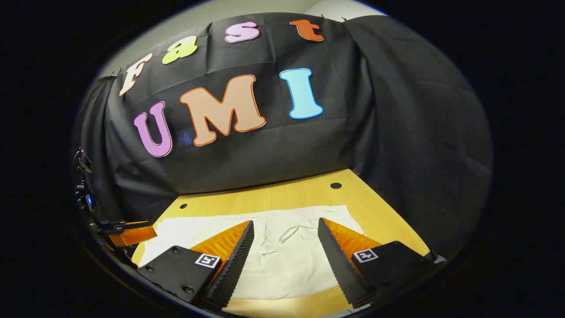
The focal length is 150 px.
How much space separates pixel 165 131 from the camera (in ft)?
1.68

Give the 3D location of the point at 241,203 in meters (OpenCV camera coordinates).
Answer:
(-0.195, 0.219, 0.628)

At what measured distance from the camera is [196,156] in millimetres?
619

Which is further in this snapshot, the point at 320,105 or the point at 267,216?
the point at 320,105

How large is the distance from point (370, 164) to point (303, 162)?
46.2 centimetres

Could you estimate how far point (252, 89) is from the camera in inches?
21.90

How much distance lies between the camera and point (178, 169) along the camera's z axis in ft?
2.04

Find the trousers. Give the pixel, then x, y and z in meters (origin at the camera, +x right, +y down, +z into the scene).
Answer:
[282,252], at (0.001, 0.298, 0.341)

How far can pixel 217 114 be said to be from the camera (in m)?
0.56

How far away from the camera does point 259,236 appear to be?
0.42 meters

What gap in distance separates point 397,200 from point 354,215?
54.0 centimetres

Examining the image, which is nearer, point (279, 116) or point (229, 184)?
point (279, 116)

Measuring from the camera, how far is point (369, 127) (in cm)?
70.8

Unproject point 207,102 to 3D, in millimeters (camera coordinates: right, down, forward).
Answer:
(-345, -314, 532)

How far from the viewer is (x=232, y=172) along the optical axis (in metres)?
0.69

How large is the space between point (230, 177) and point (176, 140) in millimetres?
364

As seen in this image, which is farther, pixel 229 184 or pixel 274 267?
pixel 229 184

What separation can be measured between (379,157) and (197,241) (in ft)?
3.57
